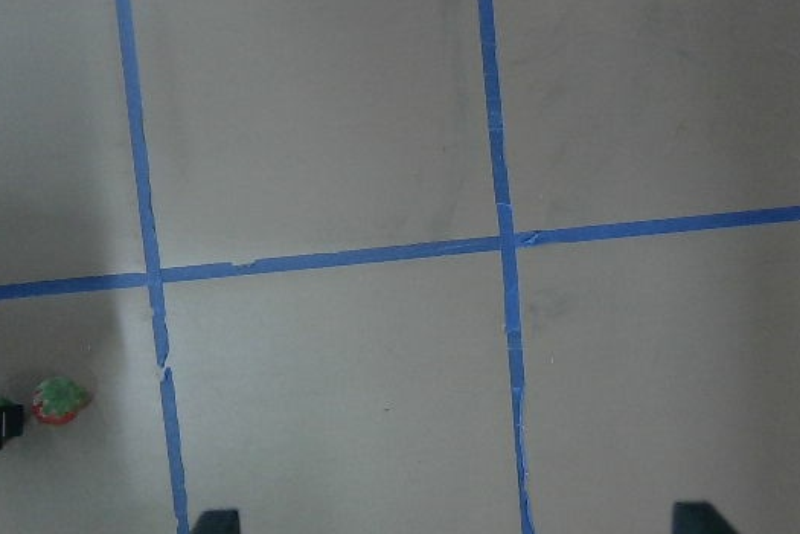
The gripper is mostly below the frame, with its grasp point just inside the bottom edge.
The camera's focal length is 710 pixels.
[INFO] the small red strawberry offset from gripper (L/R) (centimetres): left by 24.1
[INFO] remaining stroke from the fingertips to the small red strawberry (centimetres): 30.2
